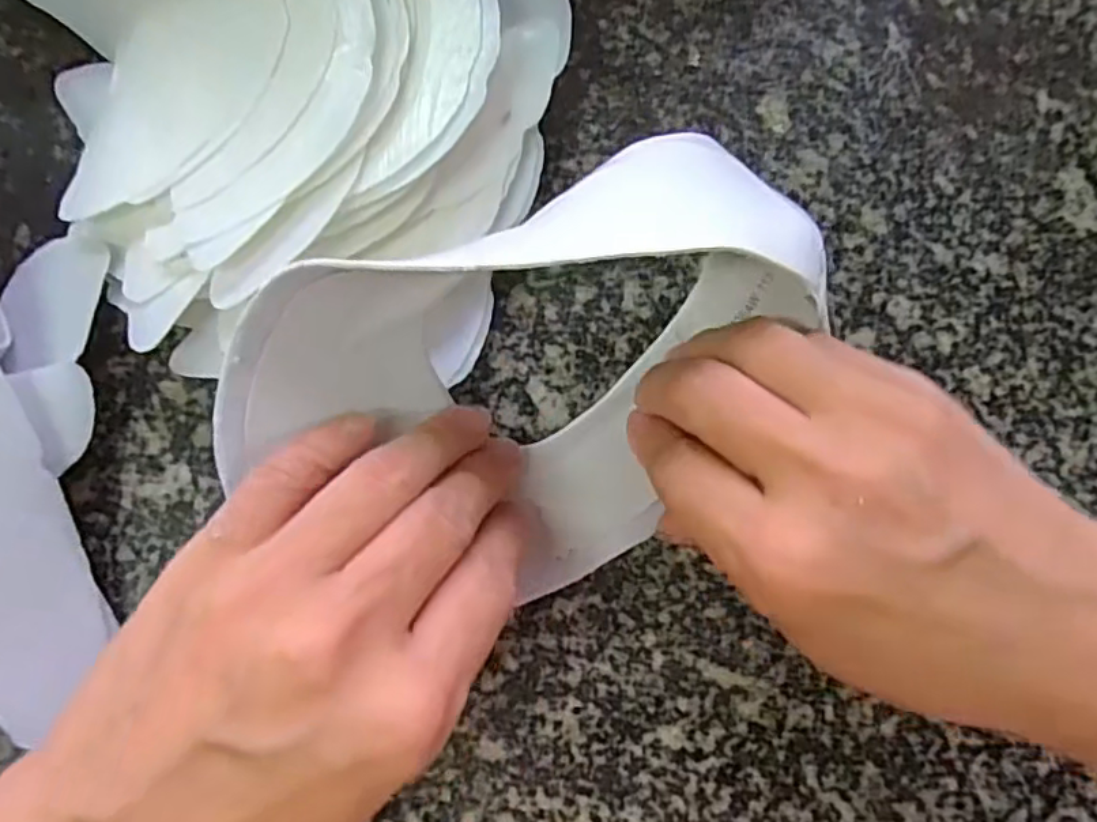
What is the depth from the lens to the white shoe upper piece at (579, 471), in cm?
20.0
